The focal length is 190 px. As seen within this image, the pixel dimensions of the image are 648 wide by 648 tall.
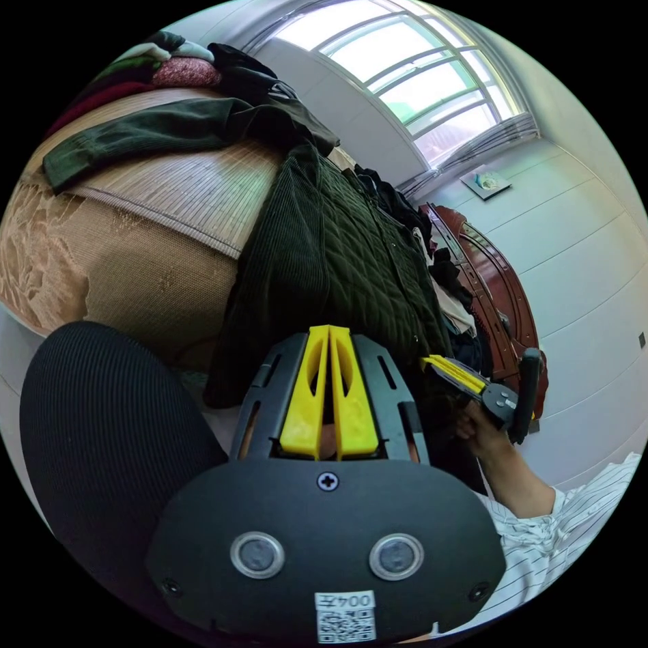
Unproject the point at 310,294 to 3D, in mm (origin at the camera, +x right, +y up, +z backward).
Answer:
(-15, 32, -209)

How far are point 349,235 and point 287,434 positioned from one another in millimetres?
360

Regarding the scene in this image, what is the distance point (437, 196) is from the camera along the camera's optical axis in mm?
2247

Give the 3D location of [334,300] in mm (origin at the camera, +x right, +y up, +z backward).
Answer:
(13, 28, -233)

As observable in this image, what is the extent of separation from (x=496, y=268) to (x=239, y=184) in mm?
2170

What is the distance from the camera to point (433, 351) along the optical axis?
1.432 ft

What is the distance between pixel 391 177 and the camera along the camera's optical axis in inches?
88.19

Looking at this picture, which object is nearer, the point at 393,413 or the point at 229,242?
the point at 393,413

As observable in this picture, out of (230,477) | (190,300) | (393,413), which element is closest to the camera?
(230,477)

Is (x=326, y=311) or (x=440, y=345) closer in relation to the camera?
(x=326, y=311)

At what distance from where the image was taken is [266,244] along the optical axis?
179 mm

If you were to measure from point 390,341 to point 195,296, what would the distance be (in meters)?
0.280

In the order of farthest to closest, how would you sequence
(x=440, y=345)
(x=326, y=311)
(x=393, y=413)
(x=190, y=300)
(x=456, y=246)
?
(x=456, y=246) > (x=440, y=345) > (x=326, y=311) > (x=190, y=300) > (x=393, y=413)

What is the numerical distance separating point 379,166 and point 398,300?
2830 millimetres

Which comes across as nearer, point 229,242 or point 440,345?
point 229,242

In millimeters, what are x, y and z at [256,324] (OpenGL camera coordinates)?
(-65, 0, -179)

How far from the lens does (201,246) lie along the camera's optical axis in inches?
5.98

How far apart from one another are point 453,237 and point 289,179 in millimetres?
2213

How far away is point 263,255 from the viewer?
174mm

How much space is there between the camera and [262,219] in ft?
0.613

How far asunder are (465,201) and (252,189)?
2997 mm

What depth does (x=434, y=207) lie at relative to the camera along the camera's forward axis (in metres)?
2.120

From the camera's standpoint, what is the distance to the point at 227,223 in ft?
0.565
